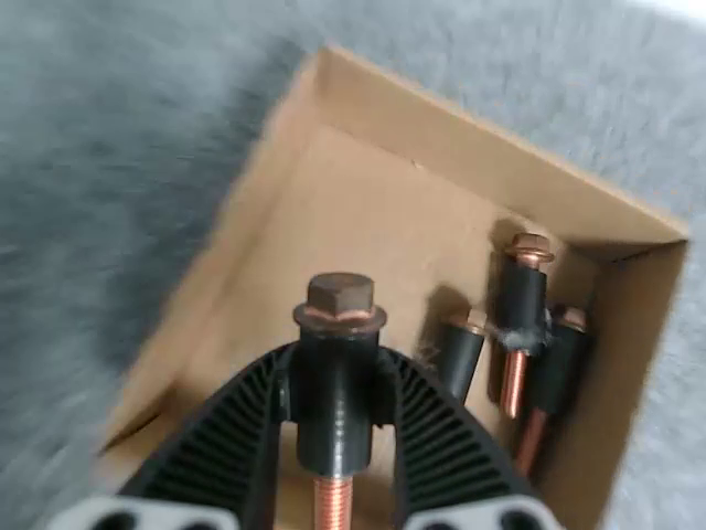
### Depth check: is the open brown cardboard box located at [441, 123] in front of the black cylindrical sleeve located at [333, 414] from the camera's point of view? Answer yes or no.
No

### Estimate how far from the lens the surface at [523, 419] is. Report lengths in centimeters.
21.7cm

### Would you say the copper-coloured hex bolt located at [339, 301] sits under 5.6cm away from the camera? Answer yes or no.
No

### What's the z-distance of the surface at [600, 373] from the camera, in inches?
7.9in

